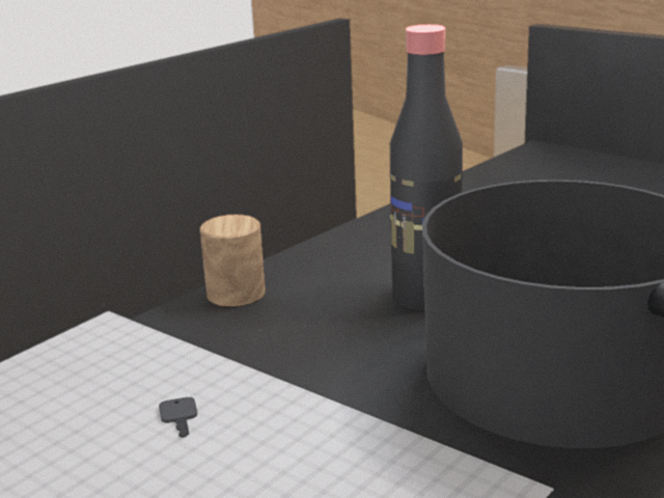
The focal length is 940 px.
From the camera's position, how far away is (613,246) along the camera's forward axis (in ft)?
2.422

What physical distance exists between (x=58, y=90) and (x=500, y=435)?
69.1cm

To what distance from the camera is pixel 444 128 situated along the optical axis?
74.2cm

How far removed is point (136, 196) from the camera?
3.906 ft

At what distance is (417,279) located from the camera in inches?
30.87

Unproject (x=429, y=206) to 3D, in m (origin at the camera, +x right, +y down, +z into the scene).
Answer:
(0.078, -0.034, 0.757)

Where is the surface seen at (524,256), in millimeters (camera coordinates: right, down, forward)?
(156, 6, 761)

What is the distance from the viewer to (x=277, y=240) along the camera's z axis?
1405 mm

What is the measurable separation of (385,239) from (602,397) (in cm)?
38.6

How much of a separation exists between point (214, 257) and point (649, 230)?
0.354m

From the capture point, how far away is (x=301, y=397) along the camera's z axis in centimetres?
67.4

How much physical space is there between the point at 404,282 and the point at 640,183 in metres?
0.407

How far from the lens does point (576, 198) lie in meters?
0.739

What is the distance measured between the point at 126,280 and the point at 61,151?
200 millimetres

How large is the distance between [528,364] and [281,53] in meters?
0.832

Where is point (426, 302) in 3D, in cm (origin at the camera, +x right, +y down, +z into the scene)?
(6.7, 3.8, 66.1)

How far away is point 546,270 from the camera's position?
0.765 metres

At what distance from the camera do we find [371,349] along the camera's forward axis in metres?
0.737
